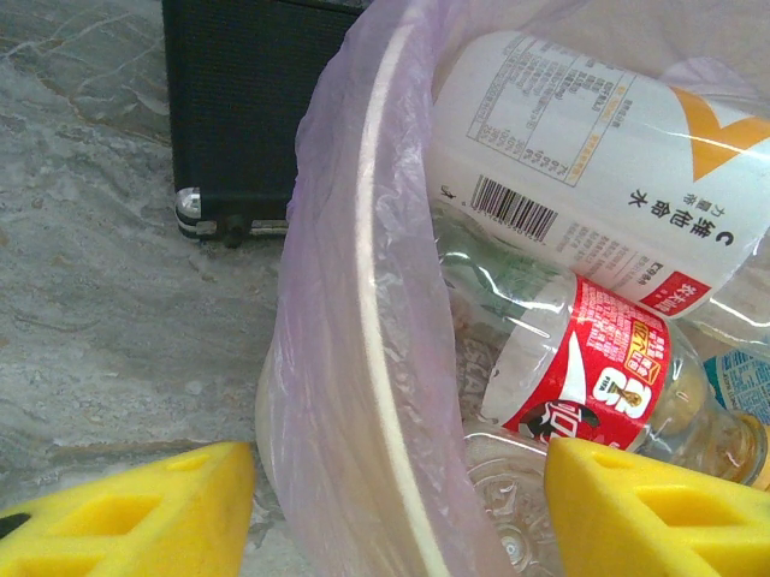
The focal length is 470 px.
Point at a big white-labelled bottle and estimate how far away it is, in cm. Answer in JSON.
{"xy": [627, 179], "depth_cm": 13.0}
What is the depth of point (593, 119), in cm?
13.2
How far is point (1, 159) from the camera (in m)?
0.331
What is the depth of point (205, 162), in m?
0.320
